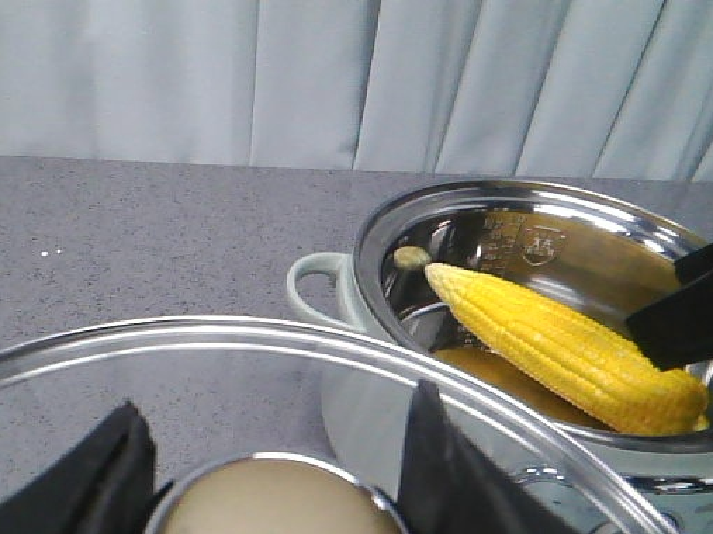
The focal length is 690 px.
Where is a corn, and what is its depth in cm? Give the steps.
Position in the image: (561, 347)
Endpoints: (543, 384), (583, 315)
Apparent size = √((583 - 543)² + (384 - 315)²) = 80 px
Real size ≈ 4.8 cm
Distance from the camera = focal length × real size / apparent size = 690 × 4.8 / 80 = 41.4 cm
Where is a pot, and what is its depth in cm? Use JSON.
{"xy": [598, 253], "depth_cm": 46.1}
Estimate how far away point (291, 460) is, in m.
0.108
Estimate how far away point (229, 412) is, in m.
0.436
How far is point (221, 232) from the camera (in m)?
0.646
